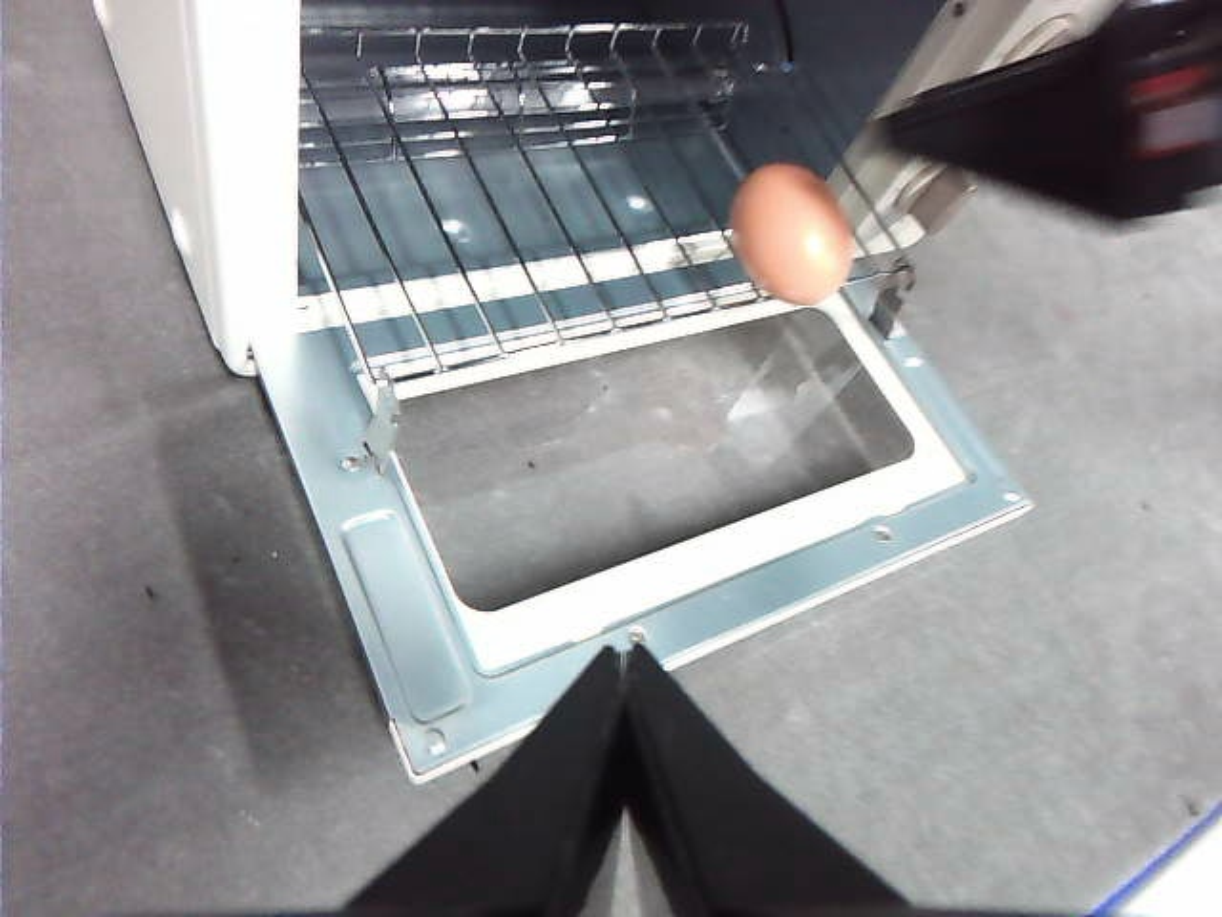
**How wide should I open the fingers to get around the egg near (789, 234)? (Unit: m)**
0.041 metres

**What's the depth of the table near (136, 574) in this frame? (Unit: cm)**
29.8 centimetres

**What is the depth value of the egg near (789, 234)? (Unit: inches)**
12.2 inches

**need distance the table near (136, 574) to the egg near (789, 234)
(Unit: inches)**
10.1 inches

